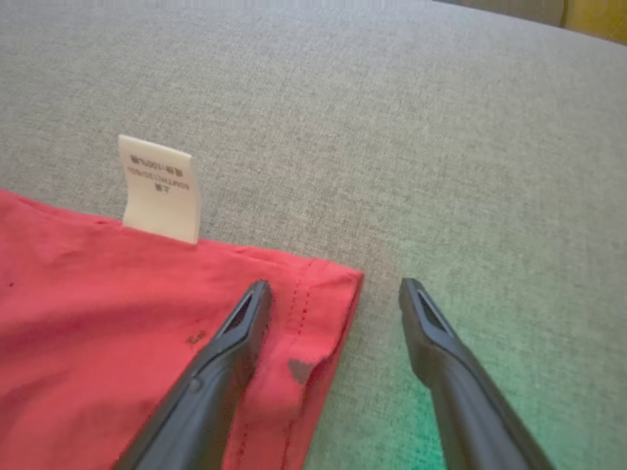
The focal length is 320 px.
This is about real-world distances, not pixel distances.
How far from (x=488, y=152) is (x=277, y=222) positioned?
4.25 inches

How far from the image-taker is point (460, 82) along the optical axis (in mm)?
174

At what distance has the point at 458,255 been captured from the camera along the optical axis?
0.13 meters

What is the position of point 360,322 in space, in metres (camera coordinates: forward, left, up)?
(0.116, -0.017, -0.032)

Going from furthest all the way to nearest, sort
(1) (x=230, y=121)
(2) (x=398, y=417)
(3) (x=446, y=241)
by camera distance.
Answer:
1. (1) (x=230, y=121)
2. (3) (x=446, y=241)
3. (2) (x=398, y=417)

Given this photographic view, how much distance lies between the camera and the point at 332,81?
178 millimetres

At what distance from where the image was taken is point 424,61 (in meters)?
0.18

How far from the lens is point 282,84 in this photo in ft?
0.58

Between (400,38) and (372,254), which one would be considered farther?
(400,38)

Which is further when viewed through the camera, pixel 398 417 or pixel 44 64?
pixel 44 64

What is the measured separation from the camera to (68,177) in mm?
149

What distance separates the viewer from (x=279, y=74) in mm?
182

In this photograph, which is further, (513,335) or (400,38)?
(400,38)

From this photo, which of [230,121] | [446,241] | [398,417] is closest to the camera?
[398,417]

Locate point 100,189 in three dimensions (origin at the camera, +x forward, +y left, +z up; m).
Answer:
(0.145, 0.095, 0.020)

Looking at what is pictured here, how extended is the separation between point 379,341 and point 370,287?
20 mm

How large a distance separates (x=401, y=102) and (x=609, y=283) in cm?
12.5

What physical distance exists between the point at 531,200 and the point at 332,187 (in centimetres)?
9.0

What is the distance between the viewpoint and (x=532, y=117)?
0.532ft

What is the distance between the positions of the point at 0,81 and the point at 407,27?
0.797ft

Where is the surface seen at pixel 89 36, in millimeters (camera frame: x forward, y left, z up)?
(205, 144, 128)

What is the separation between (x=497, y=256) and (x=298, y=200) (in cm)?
8.6

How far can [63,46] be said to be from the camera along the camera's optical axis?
0.656ft
